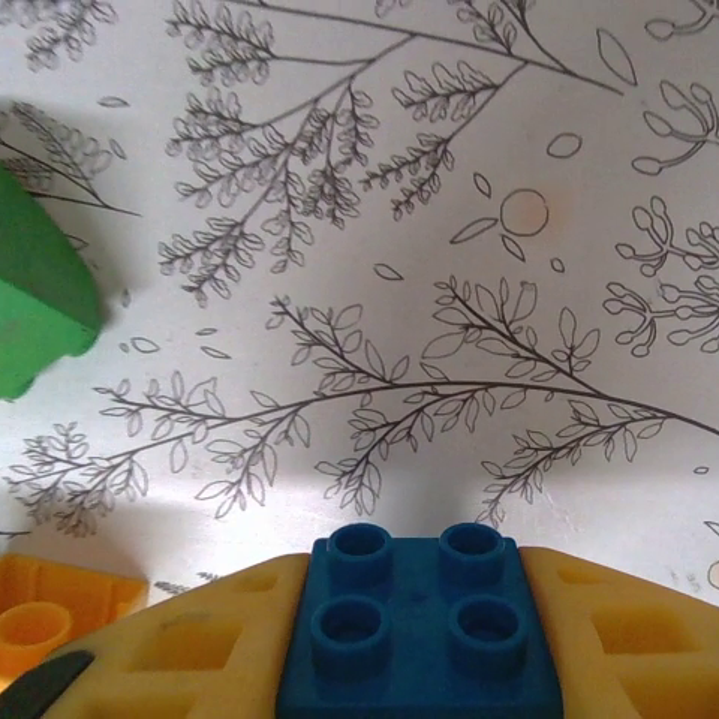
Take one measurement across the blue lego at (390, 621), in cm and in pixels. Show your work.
Physical size ≈ 3.2 cm
Edges: (295, 621), (538, 621)
Apparent size = 538 - 295 = 243 px
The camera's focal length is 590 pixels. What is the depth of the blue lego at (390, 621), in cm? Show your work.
Distance = focal length * physical size / apparent size = 590 * 3.2 / 243 = 7.8 cm
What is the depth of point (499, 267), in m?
0.112
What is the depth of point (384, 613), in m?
0.072
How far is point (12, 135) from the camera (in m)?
0.107
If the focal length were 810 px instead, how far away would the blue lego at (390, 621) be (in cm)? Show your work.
Distance = focal length * physical size / apparent size = 810 * 3.2 / 243 = 10.7 cm
